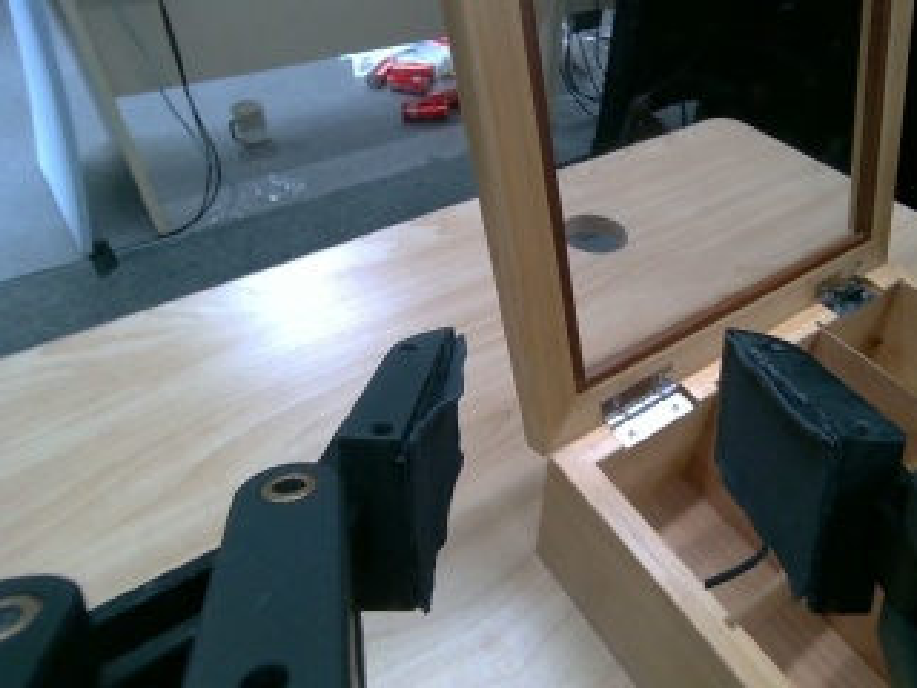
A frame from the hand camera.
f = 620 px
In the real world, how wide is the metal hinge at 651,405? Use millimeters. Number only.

20

